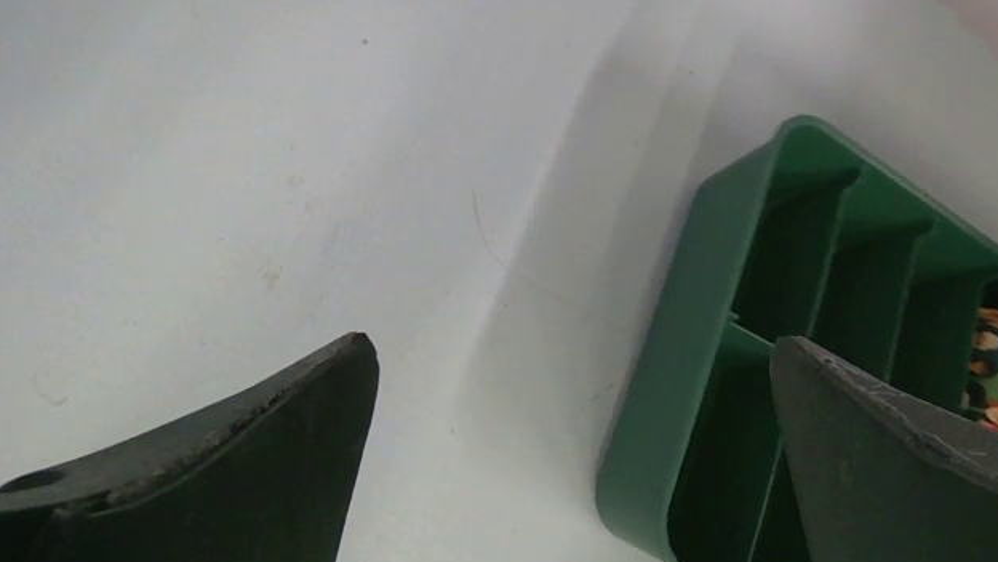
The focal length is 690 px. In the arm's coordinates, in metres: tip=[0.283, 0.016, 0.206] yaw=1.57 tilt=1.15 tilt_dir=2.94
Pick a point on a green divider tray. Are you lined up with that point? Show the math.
Green divider tray: at (821, 256)
Where the gripper would land if lowered straight down: (396, 390)
Offset right in the image ~ 0.212 m
Offset up in the image ~ 0.073 m
Image right, in the arm's axes = (cos(yaw), sin(yaw)) = (cos(1.57), sin(1.57)) = (0.001, 1.000)
Image up, in the arm's axes = (-sin(yaw), cos(yaw)) = (-1.000, 0.001)
Move = offset right * image right + offset up * image up = 0.212 * (0.001, 1.000) + 0.073 * (-1.000, 0.001) = (-0.073, 0.212) m
Goal = tip + move = (0.283, 0.016) + (-0.073, 0.212) = (0.210, 0.228) m
Distance to move = sqrt((-0.073)**2 + 0.212**2) = 0.224 m
Lined up (within 0.02 m)? 0.224 >= 0.02, so no
